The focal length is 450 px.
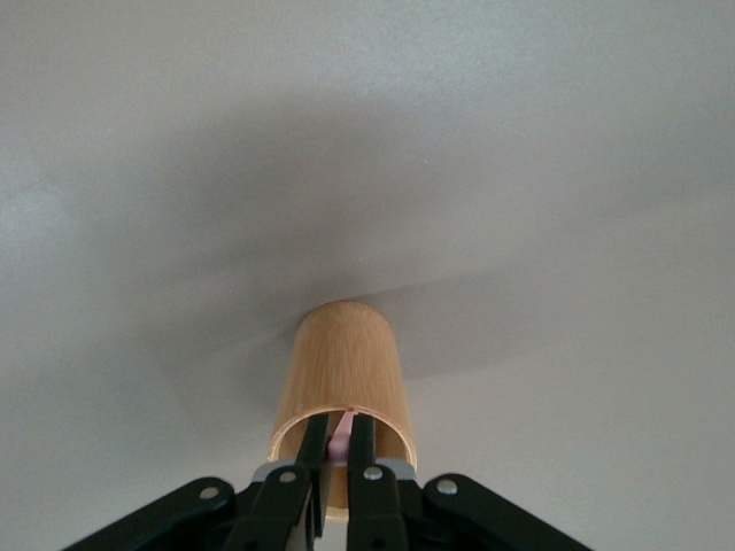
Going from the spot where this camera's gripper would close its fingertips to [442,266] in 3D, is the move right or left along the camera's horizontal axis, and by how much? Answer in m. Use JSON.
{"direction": "right", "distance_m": 0.066}

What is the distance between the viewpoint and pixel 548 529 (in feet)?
0.307

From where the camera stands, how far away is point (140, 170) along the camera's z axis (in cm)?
30.3

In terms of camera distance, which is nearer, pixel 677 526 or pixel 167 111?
pixel 167 111

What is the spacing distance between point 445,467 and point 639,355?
19.7 centimetres

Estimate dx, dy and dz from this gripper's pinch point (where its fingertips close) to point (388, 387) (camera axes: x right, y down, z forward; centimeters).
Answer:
(2.2, 0.6, 10.0)

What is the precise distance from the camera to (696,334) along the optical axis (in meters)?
0.367

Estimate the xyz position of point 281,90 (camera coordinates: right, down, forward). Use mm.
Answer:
(-57, -122, 287)

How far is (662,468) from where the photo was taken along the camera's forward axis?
0.421 meters

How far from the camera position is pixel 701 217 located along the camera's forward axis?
0.329m

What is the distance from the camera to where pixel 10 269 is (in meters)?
0.326

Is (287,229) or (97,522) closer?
(287,229)

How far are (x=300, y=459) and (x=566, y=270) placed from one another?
0.280 metres

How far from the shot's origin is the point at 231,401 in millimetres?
376

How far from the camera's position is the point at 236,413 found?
381mm

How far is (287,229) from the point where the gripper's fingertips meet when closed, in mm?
191

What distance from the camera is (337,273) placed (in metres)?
0.337

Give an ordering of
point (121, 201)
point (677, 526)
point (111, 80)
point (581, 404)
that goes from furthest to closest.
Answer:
point (677, 526) > point (581, 404) > point (121, 201) > point (111, 80)

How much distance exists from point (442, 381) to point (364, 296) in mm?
103

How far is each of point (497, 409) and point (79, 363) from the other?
352 mm

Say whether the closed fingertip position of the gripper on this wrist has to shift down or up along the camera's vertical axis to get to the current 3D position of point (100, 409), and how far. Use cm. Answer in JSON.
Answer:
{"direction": "down", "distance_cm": 5.3}

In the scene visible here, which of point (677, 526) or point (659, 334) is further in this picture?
point (677, 526)

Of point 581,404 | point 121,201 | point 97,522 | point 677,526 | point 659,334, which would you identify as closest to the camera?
point 121,201

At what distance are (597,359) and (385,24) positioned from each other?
1.010 feet

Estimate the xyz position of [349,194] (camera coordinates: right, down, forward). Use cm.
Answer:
(-1.5, -5.9, 31.5)

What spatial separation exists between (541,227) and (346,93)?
170 mm

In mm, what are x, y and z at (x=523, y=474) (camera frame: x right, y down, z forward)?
(145, 187, 418)
